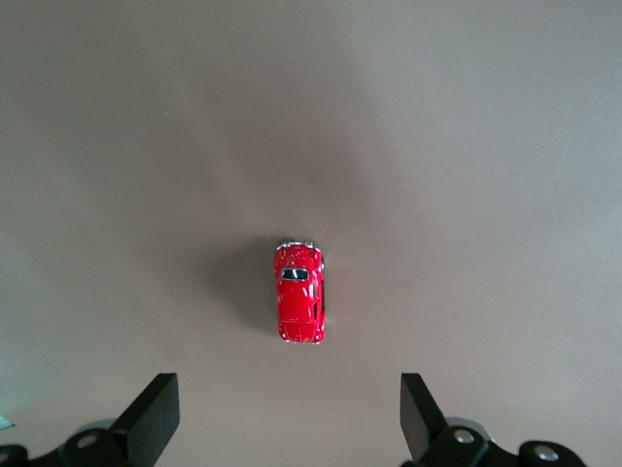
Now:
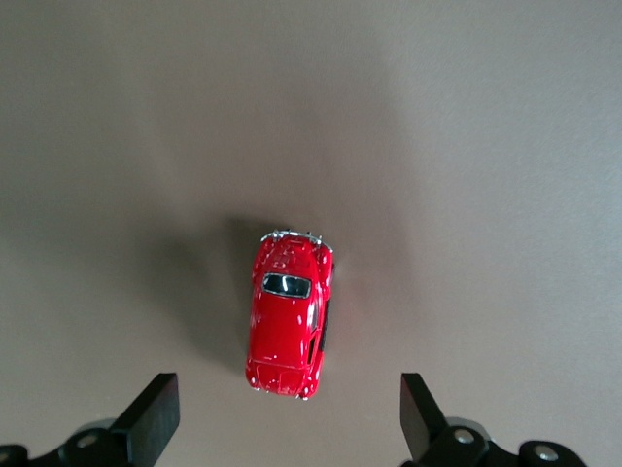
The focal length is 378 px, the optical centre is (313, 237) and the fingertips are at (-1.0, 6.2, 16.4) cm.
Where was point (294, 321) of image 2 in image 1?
[302, 295]
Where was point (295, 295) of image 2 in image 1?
[302, 279]
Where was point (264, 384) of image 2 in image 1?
[291, 337]
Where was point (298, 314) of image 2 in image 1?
[304, 290]
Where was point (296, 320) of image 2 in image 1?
[304, 294]
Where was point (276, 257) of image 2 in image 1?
[287, 258]
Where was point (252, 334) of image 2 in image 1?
[279, 306]
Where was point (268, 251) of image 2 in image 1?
[282, 255]
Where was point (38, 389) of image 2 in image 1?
[146, 362]
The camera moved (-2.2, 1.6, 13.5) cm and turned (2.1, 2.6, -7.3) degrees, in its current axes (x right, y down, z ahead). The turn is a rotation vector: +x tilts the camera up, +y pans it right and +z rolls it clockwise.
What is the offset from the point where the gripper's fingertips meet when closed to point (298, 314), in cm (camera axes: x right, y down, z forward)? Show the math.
Match in image 1: (304, 290)
Lens distortion: small
Corrected for the turn = (304, 290) rotated by (-2.1, -2.6, 7.3) degrees = (279, 302)
Shift in x = 279 − 298 = -19 px
Pixels from centre = 279 − 313 = -34 px
Depth = (focal length × move right − pixels from centre × move ahead) ÷ shift = (378 × (-2.2) − (-34) × 13.5) ÷ (-19) = (-831.6 − (-459)) ÷ (-19) = -372.6 ÷ (-19) = 19.6 cm
Right of the camera = (x − centre x) × depth ÷ focal length = (298 − 313) × 19.6 ÷ 378 = -0.8 cm
Down from the camera = (y − centre y) × depth ÷ focal length = (314 − 237) × 19.6 ÷ 378 = 4.0 cm
Offset = (right, down, depth) − fingertips = (-0.8, 4.0, 19.6) − (-1.0, 6.2, 16.4) = (0.2, -2.2, 3.2) cm
Between the fingers? no
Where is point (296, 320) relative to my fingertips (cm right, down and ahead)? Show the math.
Match in image 1: (304, 294)
Lens distortion: small, but there's too little parallax to triangulate reliably
Depth ≈ 19.9 cm
Right of the camera = (x − centre x) × depth ÷ focal length = (296 − 313) × 19.9 ÷ 378 = -0.9 cm
Down from the camera = (y − centre y) × depth ÷ focal length = (320 − 237) × 19.9 ÷ 378 = 4.4 cm
Offset = (right, down, depth) − fingertips = (-0.9, 4.4, 19.9) − (-1.0, 6.2, 16.4) = (0.1, -1.8, 3.5) cm
Between the fingers? no
